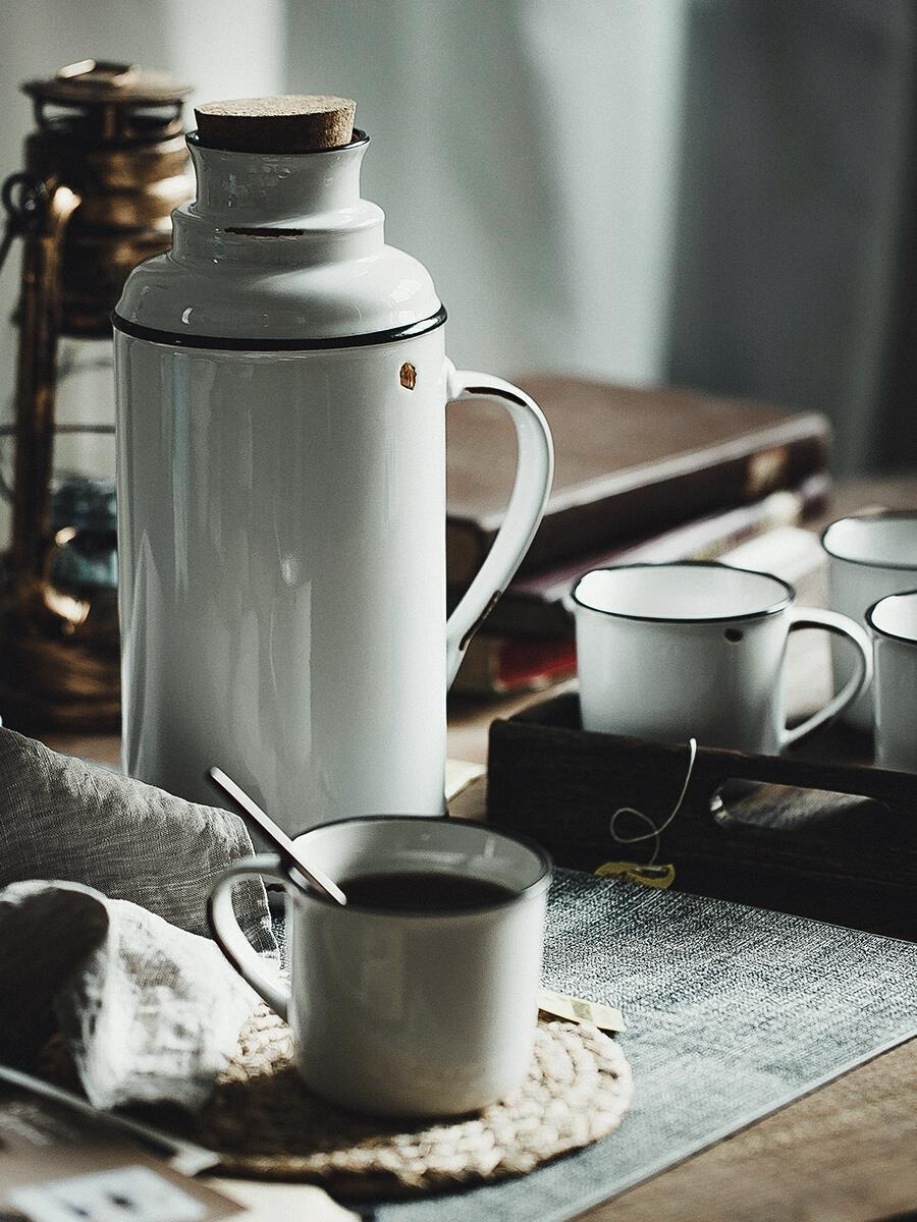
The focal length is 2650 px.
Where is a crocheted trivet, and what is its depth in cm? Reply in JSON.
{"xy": [401, 1150], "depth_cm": 83.7}
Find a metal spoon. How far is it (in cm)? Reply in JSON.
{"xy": [276, 836], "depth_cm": 87.1}
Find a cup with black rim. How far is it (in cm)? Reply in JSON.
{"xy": [406, 961], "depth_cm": 83.2}
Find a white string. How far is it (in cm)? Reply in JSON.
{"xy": [647, 819], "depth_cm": 106.8}
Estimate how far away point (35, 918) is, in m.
0.89
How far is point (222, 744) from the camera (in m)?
1.00
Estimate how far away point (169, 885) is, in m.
0.97
